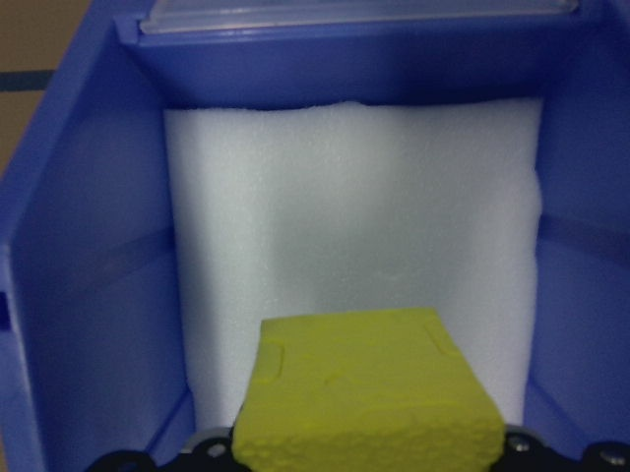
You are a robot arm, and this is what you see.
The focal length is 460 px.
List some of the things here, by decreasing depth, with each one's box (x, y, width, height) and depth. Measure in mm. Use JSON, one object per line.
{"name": "white foam sheet", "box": [165, 99, 376, 330], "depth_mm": 209}
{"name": "blue plastic bin", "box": [0, 0, 630, 472], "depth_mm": 148}

